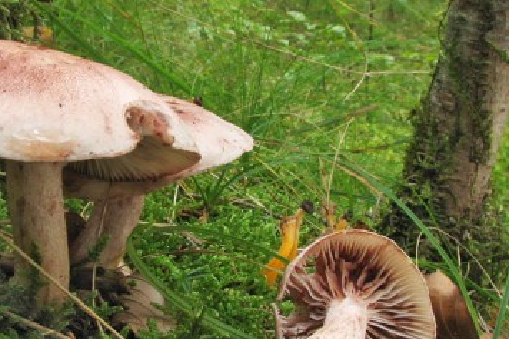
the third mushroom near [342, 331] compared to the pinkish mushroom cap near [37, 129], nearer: the pinkish mushroom cap
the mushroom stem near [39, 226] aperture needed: 1.6 centimetres
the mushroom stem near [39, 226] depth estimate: 32.3 centimetres
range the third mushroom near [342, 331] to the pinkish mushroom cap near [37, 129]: 13.8 centimetres
